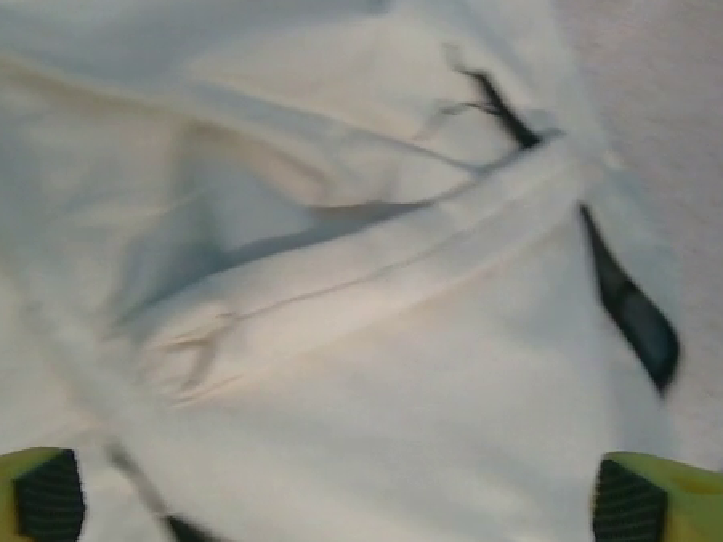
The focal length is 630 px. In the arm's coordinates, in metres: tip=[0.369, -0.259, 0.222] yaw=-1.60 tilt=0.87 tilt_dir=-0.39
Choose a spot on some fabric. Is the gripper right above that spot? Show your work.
Fabric: at (340, 351)
Spot straight below the gripper: (168, 471)
Gap right in the image: about 0.067 m
Gap up in the image: about 0.049 m
Image right, in the arm's axes = (cos(yaw), sin(yaw)) = (cos(-1.60), sin(-1.60)) = (-0.029, -1.000)
Image up, in the arm's axes = (-sin(yaw), cos(yaw)) = (1.000, -0.029)
Move = gap right * image right + gap up * image up = 0.067 * (-0.029, -1.000) + 0.049 * (1.000, -0.029) = (0.047, -0.068) m
Target = tip + move = (0.369, -0.259) + (0.047, -0.068) = (0.416, -0.327) m
Length of the move = sqrt(0.047^2 + (-0.068)^2) = 0.083 m
Lined up (within 0.02 m)? 0.083 >= 0.02, so no
